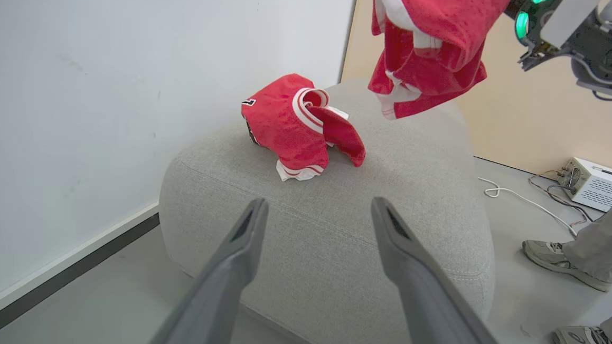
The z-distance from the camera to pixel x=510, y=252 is 30.9 inches.
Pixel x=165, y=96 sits 24.8 inches from the camera.
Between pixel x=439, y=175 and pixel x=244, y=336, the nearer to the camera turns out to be pixel x=439, y=175.
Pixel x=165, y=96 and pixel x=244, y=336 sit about 22.5 inches from each other.
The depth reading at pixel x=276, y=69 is 39.4 inches.
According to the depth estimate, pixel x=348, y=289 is 13.0 inches from the camera.
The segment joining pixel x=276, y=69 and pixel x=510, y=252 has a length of 40.7 inches.
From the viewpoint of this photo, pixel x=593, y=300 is 25.5 inches away.
